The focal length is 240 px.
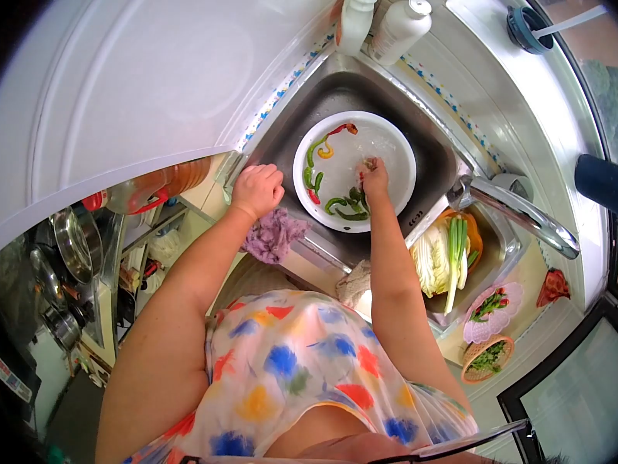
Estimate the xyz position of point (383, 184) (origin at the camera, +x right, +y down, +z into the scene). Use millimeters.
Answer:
(174, -112, 528)

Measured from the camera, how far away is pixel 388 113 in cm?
50.5

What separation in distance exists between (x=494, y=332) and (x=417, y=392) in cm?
64.7

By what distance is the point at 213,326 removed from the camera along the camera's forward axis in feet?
0.992

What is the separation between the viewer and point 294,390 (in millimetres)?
212

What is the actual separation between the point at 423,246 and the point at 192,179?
584 mm

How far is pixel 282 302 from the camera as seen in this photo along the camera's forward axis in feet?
1.174

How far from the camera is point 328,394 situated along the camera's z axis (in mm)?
202

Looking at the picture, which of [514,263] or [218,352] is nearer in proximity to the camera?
[218,352]

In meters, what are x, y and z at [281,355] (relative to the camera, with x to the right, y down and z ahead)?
(-0.031, 0.128, 0.223)

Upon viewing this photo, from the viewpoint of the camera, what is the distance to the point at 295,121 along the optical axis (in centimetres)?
53.3

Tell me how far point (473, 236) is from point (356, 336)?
54.8 centimetres

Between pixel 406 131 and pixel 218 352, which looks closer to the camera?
pixel 218 352

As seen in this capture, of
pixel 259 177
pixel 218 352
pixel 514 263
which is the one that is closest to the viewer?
pixel 218 352

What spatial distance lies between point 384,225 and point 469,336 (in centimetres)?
49.5

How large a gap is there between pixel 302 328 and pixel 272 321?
4.6cm

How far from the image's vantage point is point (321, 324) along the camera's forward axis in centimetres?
29.5

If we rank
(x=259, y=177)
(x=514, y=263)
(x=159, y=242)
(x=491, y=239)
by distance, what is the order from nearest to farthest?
(x=259, y=177) → (x=514, y=263) → (x=491, y=239) → (x=159, y=242)

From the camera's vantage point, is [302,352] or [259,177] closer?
[302,352]

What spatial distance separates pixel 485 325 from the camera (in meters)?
0.592

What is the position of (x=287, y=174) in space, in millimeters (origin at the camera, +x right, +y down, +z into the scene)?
(-60, -158, 636)

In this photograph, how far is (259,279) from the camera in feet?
2.135

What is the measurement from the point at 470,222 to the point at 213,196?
68.9cm
